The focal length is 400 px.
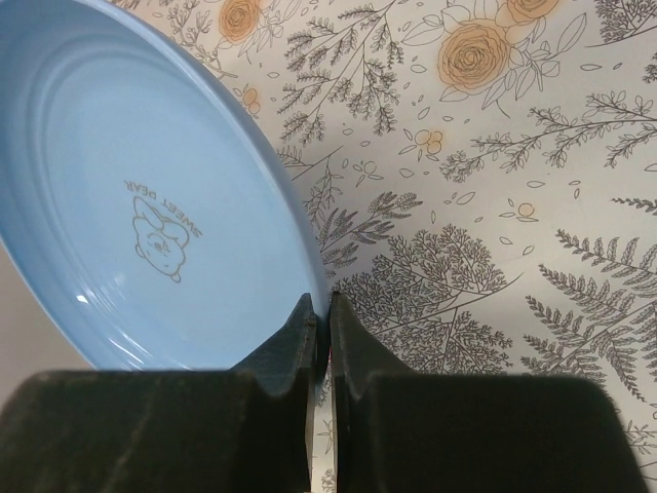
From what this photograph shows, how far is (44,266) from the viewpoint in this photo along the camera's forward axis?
0.703 feet

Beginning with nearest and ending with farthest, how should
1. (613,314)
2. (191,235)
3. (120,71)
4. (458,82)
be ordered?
(120,71), (191,235), (613,314), (458,82)

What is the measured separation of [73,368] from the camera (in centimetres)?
28.0

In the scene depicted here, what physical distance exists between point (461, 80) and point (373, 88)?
0.177 feet

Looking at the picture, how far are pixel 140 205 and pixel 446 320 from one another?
0.564 ft

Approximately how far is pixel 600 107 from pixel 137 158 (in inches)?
8.63

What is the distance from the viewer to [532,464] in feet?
0.10

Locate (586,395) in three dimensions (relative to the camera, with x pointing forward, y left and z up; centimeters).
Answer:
(3.3, -2.1, -1.2)

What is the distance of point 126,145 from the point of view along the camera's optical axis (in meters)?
0.17

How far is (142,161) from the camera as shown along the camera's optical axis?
165 millimetres

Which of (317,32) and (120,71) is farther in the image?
(317,32)

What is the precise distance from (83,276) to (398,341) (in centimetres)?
18.3

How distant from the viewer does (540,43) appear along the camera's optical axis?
0.21m

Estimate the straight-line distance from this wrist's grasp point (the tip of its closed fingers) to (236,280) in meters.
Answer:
0.04

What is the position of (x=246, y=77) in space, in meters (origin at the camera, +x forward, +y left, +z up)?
(0.299, 0.061, 0.129)

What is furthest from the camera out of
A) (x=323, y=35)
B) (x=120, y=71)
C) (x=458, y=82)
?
(x=323, y=35)

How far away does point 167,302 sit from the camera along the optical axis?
202mm

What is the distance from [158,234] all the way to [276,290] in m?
0.07

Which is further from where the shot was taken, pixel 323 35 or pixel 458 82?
pixel 323 35

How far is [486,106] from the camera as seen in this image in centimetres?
22.3

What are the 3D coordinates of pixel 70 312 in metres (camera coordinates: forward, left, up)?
(0.220, 0.143, -0.034)

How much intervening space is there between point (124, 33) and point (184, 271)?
0.10 metres

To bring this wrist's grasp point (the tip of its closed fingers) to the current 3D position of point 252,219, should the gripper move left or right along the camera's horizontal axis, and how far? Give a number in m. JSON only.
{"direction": "left", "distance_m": 0.027}

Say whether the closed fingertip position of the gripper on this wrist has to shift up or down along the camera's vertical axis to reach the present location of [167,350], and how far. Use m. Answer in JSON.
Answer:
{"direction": "down", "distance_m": 0.034}

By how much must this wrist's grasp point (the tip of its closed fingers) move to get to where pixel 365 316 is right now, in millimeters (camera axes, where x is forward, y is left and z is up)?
(105, -25, -22)

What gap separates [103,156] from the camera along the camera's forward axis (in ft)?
0.57

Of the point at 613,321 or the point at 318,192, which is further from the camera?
the point at 318,192
